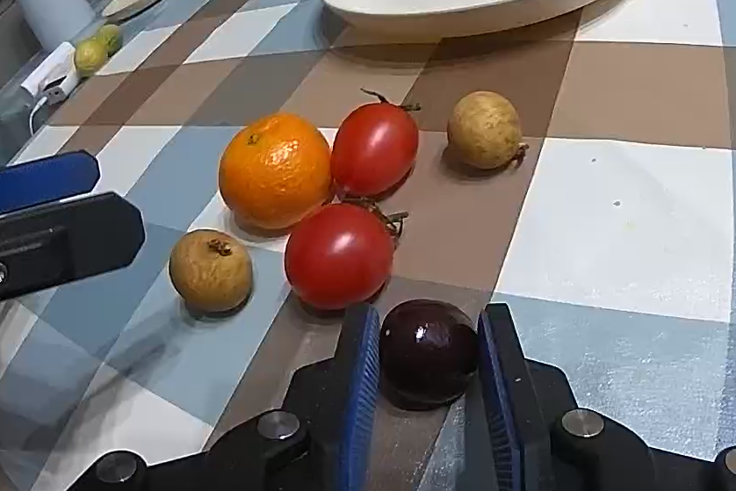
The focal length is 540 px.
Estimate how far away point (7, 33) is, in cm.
98.1
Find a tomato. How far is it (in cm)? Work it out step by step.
Pixel: (339, 256)
Edge pixels: (291, 286), (387, 226)
Apparent size = sqrt((387 - 291)^2 + (286 - 226)^2) = 113 px
Real size: about 3.2 cm
Depth = focal length * real size / apparent size = 540 * 3.2 / 113 = 15.3 cm
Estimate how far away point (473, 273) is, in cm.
15.6
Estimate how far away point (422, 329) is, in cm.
11.9
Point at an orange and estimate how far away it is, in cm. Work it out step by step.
Pixel: (276, 168)
Edge pixels: (226, 204), (325, 139)
Apparent size = sqrt((325 - 226)^2 + (204 - 139)^2) = 118 px
Real size: about 4.1 cm
Depth = focal length * real size / apparent size = 540 * 4.1 / 118 = 18.8 cm
